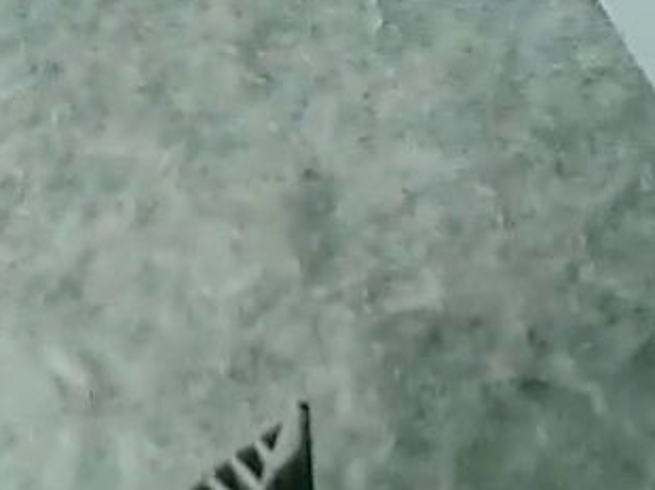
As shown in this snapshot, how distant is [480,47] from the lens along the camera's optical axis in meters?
0.21

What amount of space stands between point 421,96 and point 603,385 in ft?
0.25

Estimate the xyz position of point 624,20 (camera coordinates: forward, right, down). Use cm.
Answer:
(20.9, 6.6, -5.0)

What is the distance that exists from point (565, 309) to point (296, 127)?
0.240 ft

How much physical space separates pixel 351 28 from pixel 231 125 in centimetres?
3.6

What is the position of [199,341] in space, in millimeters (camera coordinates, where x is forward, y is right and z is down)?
(202, -26, 20)

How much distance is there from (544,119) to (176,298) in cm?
8.8

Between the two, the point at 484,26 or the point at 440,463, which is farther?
the point at 484,26

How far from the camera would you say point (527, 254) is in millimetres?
193

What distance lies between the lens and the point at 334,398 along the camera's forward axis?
0.626 feet

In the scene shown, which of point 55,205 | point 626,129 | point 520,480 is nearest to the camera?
point 520,480

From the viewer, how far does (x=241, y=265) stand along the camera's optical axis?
0.677 ft

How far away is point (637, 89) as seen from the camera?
20.1 centimetres

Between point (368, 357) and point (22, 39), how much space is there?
121mm

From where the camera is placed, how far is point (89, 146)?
22.7 centimetres

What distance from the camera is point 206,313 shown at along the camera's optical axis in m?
0.20

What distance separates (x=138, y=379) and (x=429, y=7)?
0.11 meters

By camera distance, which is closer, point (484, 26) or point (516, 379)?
point (516, 379)

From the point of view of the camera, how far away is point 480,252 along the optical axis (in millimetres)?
195

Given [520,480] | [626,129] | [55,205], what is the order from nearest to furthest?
[520,480], [626,129], [55,205]

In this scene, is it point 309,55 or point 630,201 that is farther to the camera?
point 309,55

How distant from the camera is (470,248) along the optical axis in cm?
19.6

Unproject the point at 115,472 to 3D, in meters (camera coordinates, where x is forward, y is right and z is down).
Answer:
(0.195, -0.042, 0.046)
